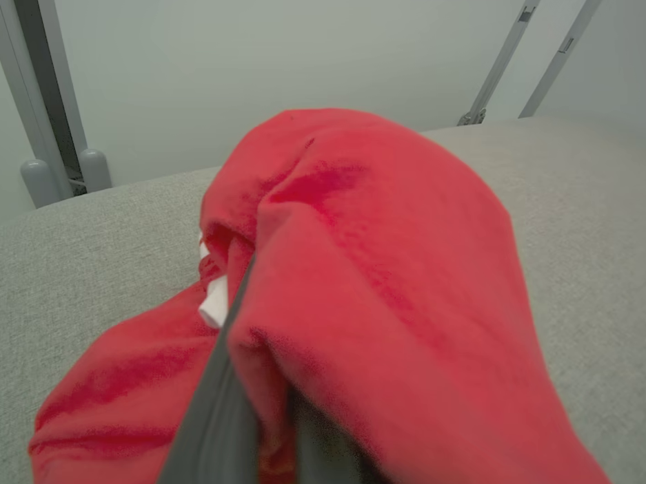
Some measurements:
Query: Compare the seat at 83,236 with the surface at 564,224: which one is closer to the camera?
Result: seat at 83,236
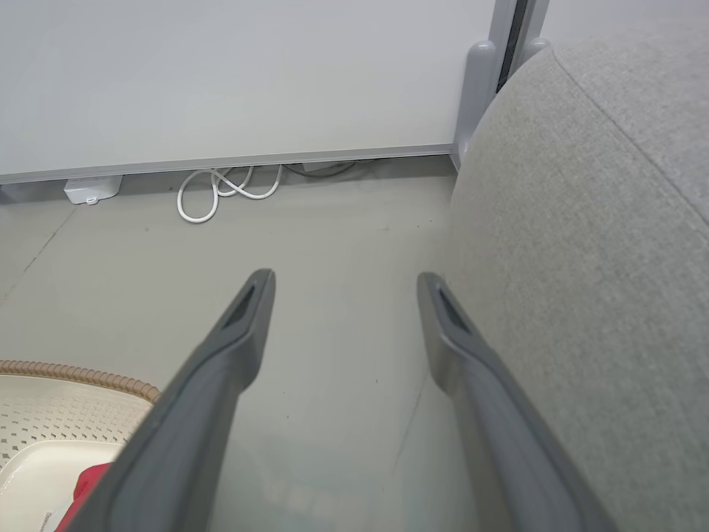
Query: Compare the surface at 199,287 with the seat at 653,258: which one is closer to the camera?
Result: seat at 653,258
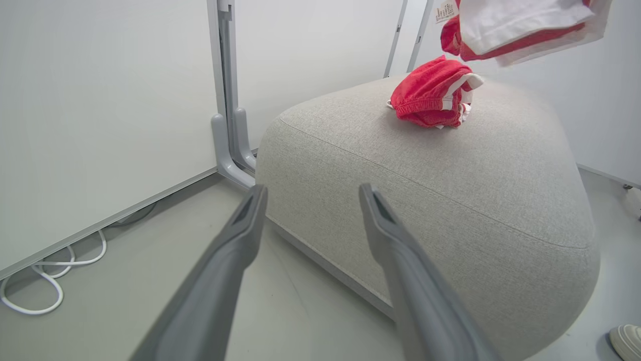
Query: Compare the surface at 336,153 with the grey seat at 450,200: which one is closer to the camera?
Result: grey seat at 450,200
